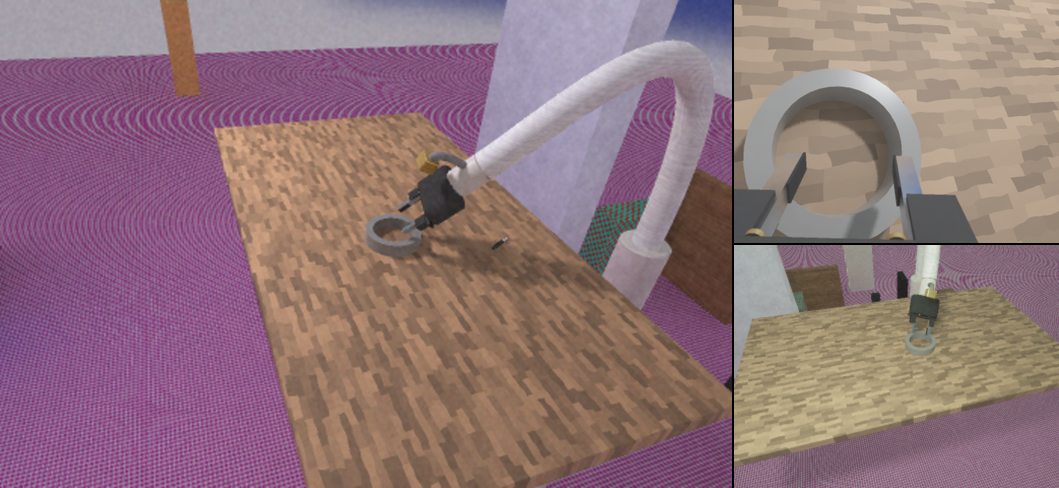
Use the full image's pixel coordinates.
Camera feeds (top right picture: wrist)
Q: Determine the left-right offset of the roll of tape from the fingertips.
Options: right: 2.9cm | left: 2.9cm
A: left: 2.9cm
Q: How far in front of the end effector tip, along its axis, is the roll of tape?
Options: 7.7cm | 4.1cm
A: 4.1cm
